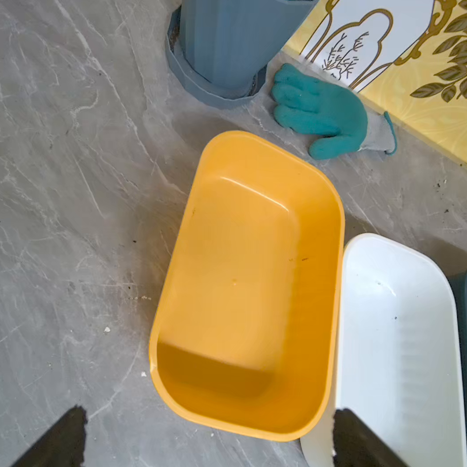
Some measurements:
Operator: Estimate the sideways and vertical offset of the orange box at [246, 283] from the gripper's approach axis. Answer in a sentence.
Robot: Move the gripper 45 millimeters right and 81 millimeters down.
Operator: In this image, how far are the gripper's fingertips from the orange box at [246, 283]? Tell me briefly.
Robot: About 232 millimeters straight-line.
